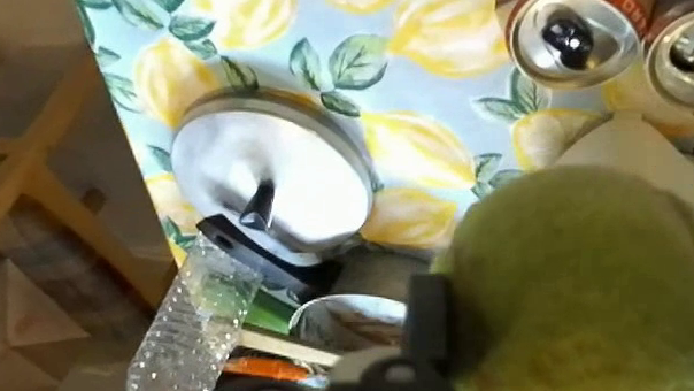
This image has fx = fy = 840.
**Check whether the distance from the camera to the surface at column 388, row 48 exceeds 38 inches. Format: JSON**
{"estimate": false}

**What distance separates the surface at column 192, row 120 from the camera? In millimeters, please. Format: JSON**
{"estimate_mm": 635}

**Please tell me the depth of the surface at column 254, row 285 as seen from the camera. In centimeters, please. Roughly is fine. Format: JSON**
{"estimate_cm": 73}

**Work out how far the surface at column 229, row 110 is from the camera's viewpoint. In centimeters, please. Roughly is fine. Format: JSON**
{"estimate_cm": 62}

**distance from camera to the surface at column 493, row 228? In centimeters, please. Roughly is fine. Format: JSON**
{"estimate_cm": 15}

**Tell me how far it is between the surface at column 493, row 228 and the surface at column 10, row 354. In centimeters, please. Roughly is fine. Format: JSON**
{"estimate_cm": 154}

